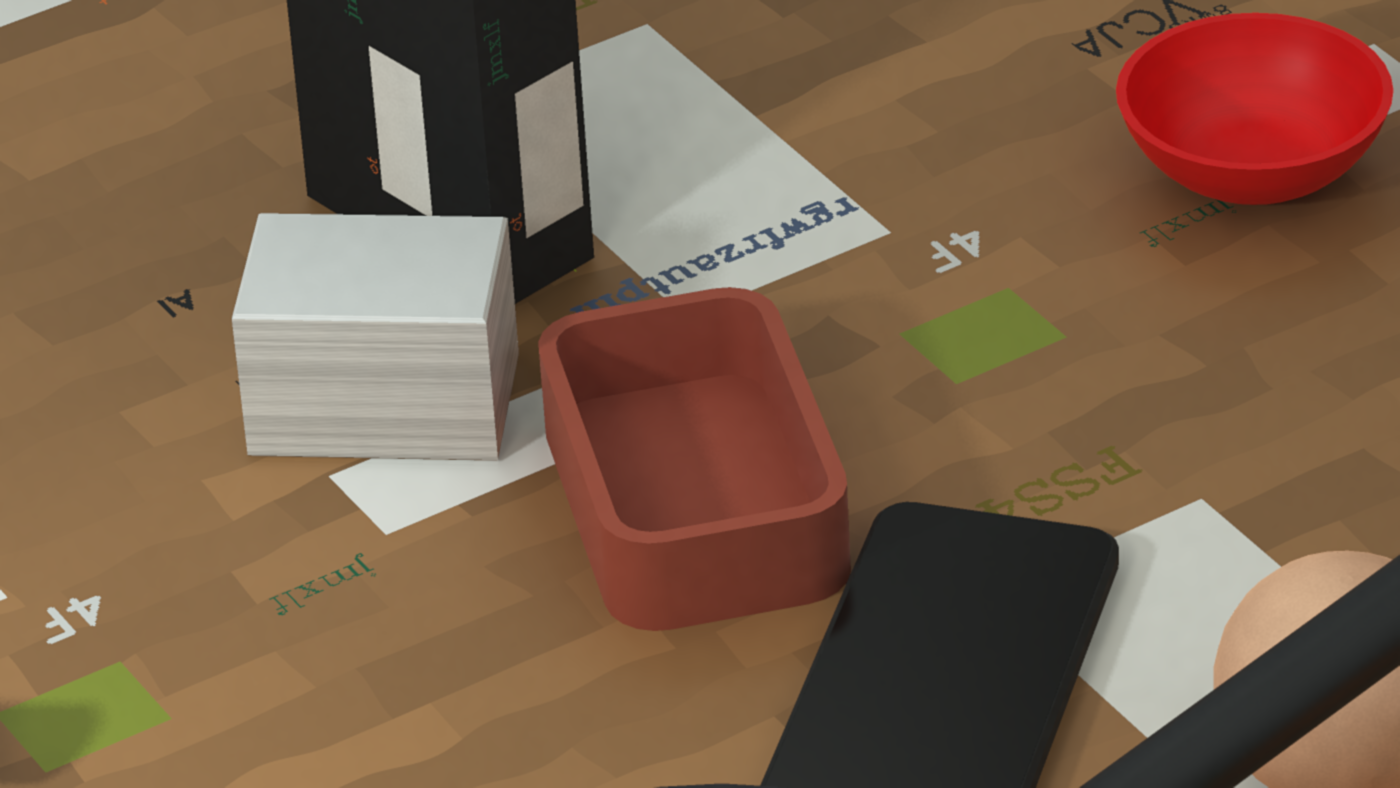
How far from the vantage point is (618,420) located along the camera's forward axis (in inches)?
69.38

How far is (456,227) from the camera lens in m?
1.760

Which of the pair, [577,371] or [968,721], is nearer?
[968,721]

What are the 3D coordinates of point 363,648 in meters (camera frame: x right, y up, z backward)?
(-0.090, -0.068, -1.693)

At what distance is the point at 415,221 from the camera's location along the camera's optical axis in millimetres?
1763

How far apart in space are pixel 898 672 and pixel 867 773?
1.62 inches

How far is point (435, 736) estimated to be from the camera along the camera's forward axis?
65.43 inches

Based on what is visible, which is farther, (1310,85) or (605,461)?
(1310,85)

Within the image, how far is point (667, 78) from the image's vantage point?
1902 mm

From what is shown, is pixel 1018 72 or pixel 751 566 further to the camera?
pixel 1018 72

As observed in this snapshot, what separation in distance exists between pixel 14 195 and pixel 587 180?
180mm

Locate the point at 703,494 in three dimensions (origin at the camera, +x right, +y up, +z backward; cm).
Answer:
(0.1, -2.8, -173.4)

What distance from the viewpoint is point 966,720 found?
164.4cm

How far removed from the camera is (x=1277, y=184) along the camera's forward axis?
5.932 ft

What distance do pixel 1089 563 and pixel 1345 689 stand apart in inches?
7.96

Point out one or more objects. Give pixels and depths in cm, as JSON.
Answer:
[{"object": "bowl", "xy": [1254, 104], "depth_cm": 186.5}, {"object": "tray", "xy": [694, 459], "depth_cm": 174.6}]

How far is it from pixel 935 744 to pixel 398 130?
0.914 ft

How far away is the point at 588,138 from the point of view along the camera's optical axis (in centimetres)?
187.8
